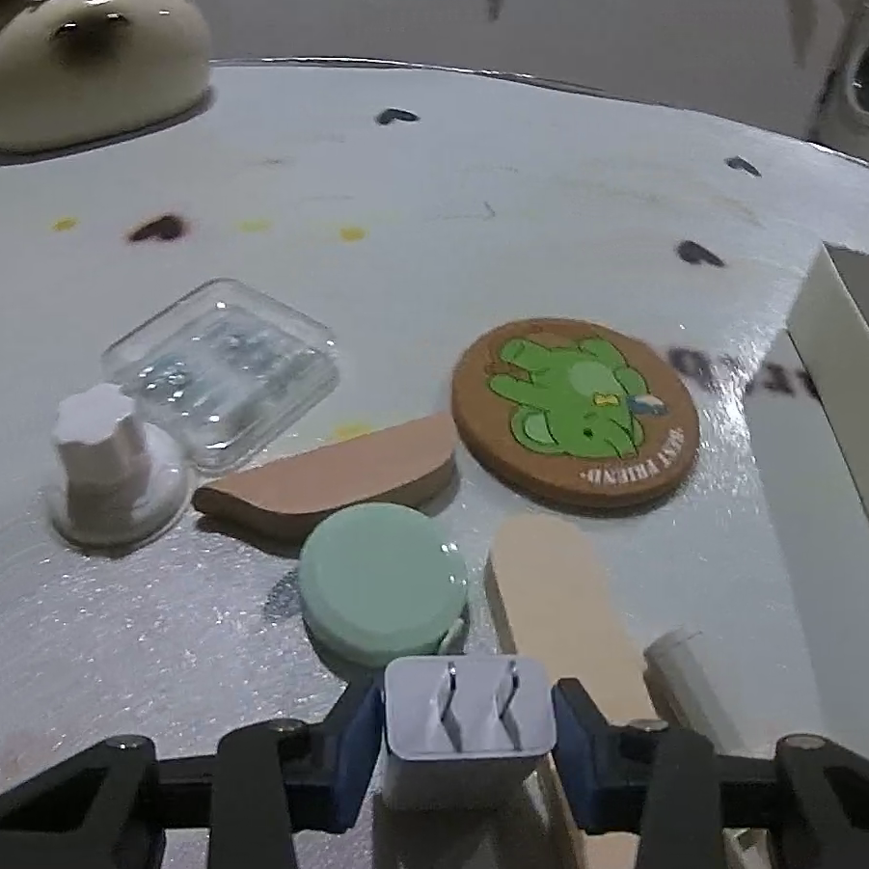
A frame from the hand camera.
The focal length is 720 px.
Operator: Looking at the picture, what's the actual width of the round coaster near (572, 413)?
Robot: Approximately 9.6 cm
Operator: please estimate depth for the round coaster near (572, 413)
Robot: Approximately 26.4 cm
